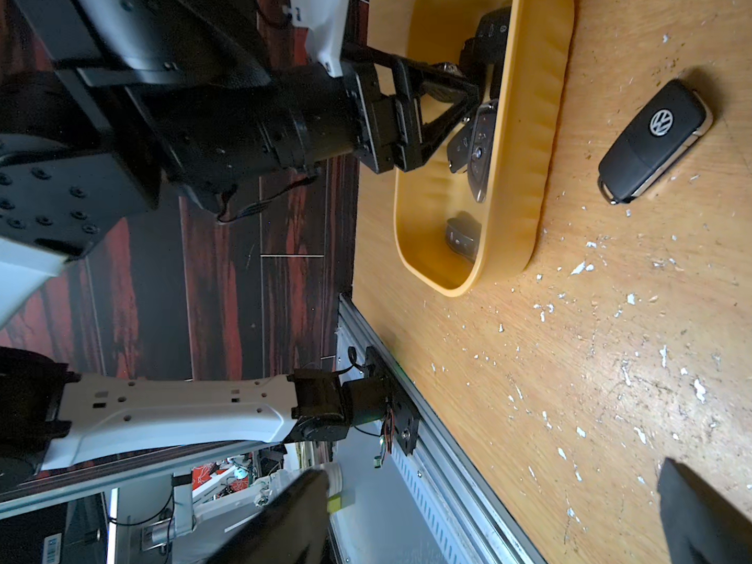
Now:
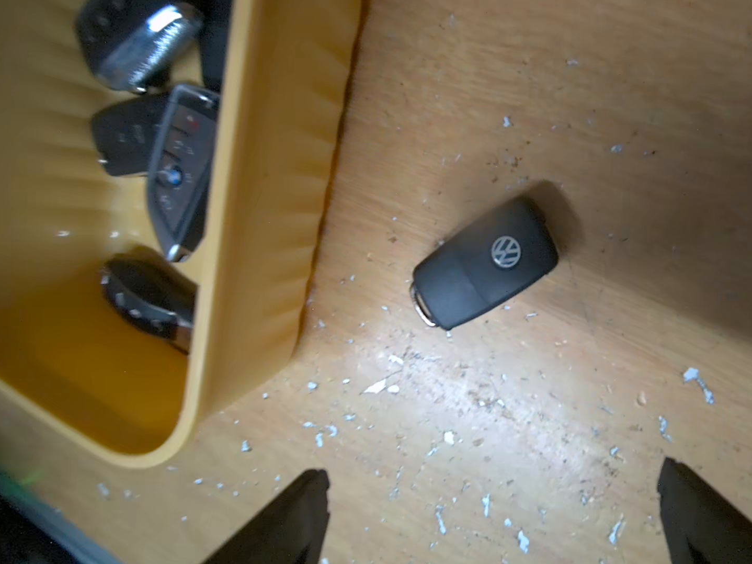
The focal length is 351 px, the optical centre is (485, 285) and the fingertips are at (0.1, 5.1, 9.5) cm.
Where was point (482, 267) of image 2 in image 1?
[645, 141]
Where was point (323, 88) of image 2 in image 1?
[551, 69]
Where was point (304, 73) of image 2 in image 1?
[540, 60]
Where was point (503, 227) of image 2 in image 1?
[658, 104]
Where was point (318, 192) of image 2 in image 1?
[549, 139]
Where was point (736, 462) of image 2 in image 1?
out of view
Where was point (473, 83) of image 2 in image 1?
[639, 25]
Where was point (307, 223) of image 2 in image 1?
[542, 159]
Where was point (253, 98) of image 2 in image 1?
[514, 77]
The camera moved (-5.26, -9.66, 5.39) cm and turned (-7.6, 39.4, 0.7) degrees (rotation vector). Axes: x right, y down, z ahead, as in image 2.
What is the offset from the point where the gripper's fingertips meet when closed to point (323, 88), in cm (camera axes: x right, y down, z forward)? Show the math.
Match in image 1: (551, 69)
Lens distortion: small, but non-square pixels can throw off triangulation
Estimated depth ≈ 14.4 cm
Right of the camera ≈ -6.7 cm
Down from the camera ≈ -7.5 cm
From the fingertips = (right, down, depth) - fingertips = (-6.7, -7.5, 14.4) - (0.1, 5.1, 9.5) = (-6.8, -12.6, 4.9) cm
Is that point where the fingertips would close? no
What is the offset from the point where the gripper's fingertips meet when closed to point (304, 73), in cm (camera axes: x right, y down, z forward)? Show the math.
Match in image 1: (540, 60)
Lens distortion: small, but non-square pixels can throw off triangulation
Estimated depth ≈ 13.0 cm
Right of the camera ≈ -6.7 cm
Down from the camera ≈ -7.3 cm
From the fingertips = (right, down, depth) - fingertips = (-6.7, -7.3, 13.0) - (0.1, 5.1, 9.5) = (-6.8, -12.4, 3.5) cm
Is that point where the fingertips would close? no
